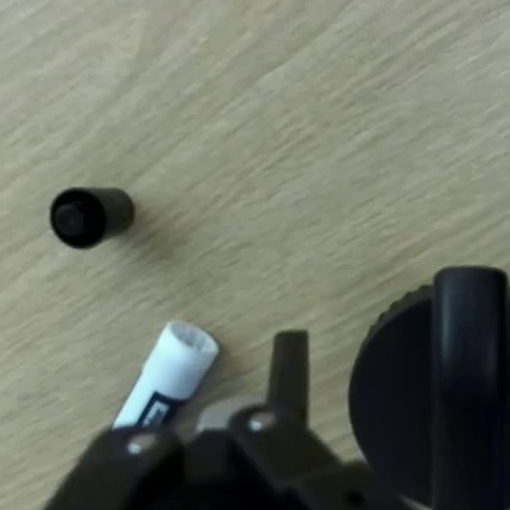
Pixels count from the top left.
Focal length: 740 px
When you look at this photo, can you tell me which of the two, the wooden worktop or the lid, is positioned farther away from the camera that took it?
=> The wooden worktop
What's the overall length of the small cap? Report lengths in millimeters.
=> 27 millimetres
What width must the gripper clear to close on the small cap? Report lengths in millimeters.
=> 17 millimetres
Measure the straight-line distance from the wooden worktop at (292, 95) to the small cap at (91, 217). Report lengths in millimeters.
=> 71 millimetres
I'd like the distance from the camera to the small cap. Report lengths in millimeters.
=> 218 millimetres
